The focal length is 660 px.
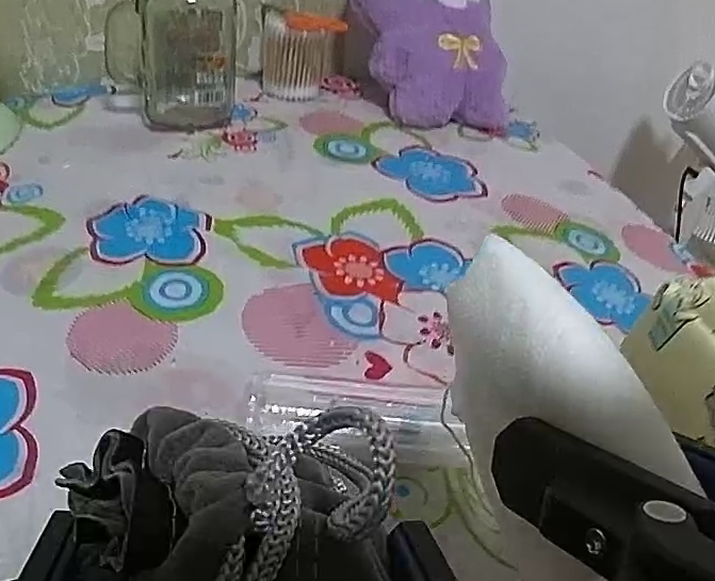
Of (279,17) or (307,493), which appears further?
(279,17)

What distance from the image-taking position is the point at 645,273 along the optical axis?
42.6 cm

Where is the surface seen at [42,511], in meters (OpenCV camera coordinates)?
(-0.115, 0.081, 0.212)

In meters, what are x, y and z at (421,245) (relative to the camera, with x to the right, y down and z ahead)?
(0.039, -0.027, 0.401)

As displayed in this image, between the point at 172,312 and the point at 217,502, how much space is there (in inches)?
9.50

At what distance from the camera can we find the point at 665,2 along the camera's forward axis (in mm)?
762

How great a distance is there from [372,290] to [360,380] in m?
0.072

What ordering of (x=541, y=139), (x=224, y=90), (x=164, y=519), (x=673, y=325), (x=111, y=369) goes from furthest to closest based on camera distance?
(x=541, y=139) → (x=224, y=90) → (x=111, y=369) → (x=673, y=325) → (x=164, y=519)

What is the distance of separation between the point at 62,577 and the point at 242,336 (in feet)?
0.747

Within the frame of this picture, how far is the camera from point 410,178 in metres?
0.479

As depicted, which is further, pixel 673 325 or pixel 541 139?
pixel 541 139

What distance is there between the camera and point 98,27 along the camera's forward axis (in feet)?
1.816

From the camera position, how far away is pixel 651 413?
0.112m

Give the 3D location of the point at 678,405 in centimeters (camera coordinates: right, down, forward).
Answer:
(10.9, 3.5, 20.0)

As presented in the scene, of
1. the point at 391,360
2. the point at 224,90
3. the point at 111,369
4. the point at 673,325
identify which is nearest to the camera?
the point at 673,325

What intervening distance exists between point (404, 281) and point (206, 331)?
0.117m

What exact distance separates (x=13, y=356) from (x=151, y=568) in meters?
0.232

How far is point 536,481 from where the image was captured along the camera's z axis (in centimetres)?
11.5

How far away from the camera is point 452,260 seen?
393mm

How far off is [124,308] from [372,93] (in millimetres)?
397

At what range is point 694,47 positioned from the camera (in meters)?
0.820

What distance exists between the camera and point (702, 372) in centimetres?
19.1

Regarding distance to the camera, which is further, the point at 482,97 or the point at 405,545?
the point at 482,97
